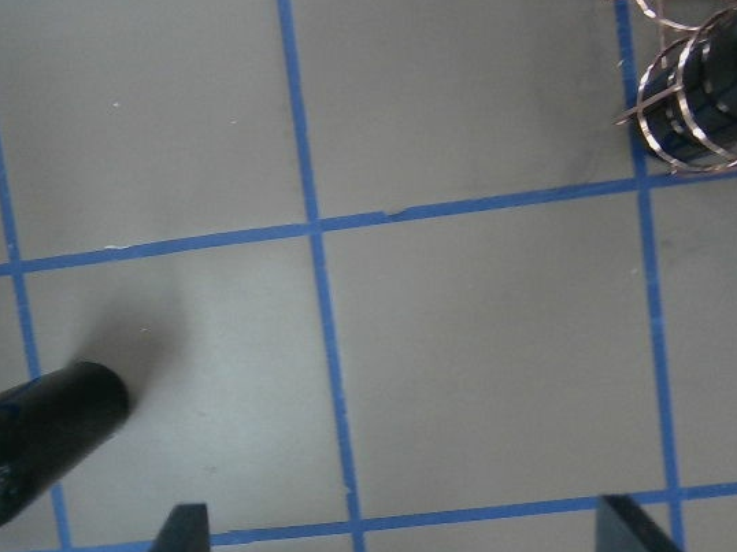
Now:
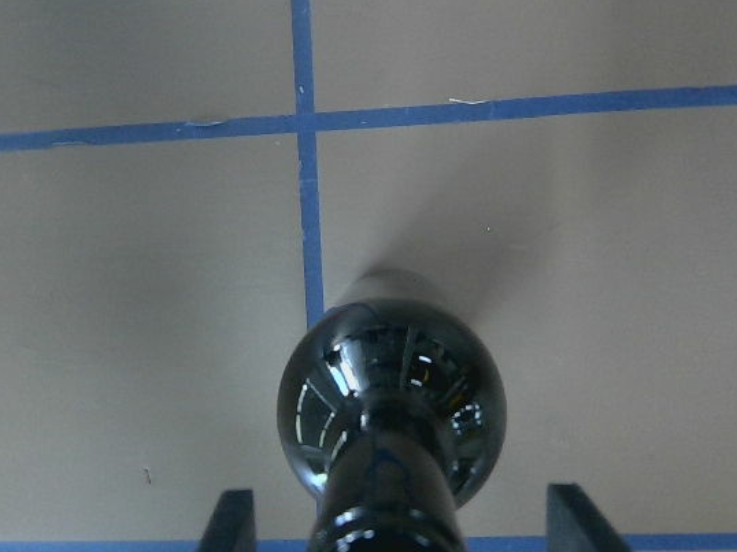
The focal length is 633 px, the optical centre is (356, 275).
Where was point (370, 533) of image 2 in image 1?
out of view
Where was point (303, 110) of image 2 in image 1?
[13, 259]
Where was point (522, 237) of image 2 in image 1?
[166, 334]
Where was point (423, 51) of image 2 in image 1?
[86, 216]
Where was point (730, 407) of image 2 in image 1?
[317, 437]
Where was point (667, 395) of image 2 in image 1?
[275, 432]
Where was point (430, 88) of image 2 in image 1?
[93, 239]
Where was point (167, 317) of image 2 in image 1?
out of view
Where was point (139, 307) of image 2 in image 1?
out of view
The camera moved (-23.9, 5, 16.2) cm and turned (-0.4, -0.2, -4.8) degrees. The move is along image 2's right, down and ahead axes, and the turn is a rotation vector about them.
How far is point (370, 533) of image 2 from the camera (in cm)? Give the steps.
In image 1: out of view, so can't triangulate
Depth by eye: about 10.5 cm
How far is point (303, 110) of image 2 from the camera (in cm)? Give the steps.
In image 1: (13, 259)
Lens distortion: small
Corrected for the turn = (13, 259) rotated by (0.4, 0.2, 4.8) degrees = (18, 226)
Parallax in x = 18 - 303 = -285 px
Pixels from centre = 18 - 356 = -338 px
Depth = (focal length * move right - pixels from centre * move ahead) / parallax = (633 * (-23.9) - (-338) * 16.2) / (-285) = (-15128.7 - (-5475.6)) / (-285) = -9653.1 / (-285) = 33.9 cm
